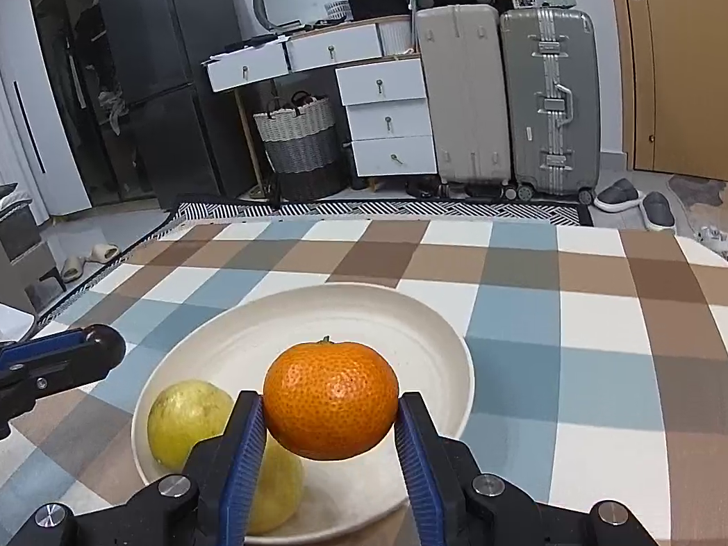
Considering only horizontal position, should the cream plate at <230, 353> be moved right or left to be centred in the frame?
right

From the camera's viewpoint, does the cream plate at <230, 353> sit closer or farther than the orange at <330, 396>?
farther

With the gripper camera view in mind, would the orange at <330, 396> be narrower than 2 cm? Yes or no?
no

